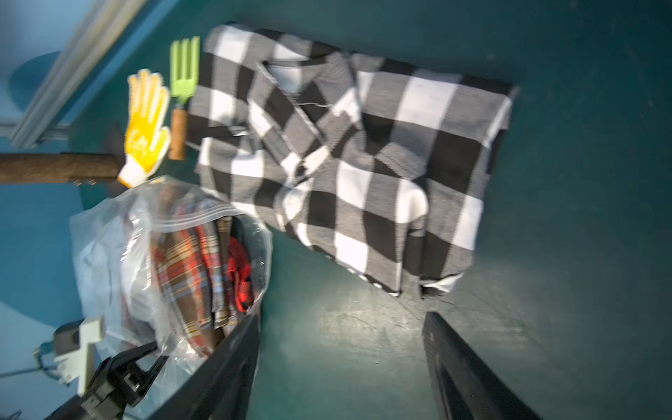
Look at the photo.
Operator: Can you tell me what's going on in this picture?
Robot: A gripper is over a dark green surface with a folded black-and-white checked garment on it, beside a clear plastic bag of plaid and red fabric, a yellow and white glove and a green hand fork, with another robotic gripper at the lower left.
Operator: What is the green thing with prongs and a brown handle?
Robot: It is a small hand fork, like one used for gardening.
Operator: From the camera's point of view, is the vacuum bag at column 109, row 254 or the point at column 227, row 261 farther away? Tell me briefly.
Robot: The vacuum bag at column 109, row 254 is the farther one.
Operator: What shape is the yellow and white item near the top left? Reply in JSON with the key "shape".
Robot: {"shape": "hand-shaped, with separate fingers"}
